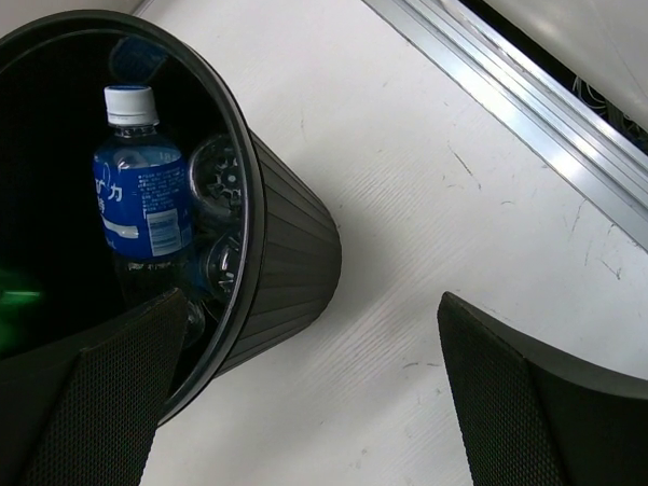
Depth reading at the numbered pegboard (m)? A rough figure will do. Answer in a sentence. I don't see any numbered pegboard in this image.
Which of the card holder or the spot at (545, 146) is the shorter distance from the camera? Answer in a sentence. This photo doesn't show any card holder.
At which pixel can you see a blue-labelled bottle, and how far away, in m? (143, 195), 0.28 meters
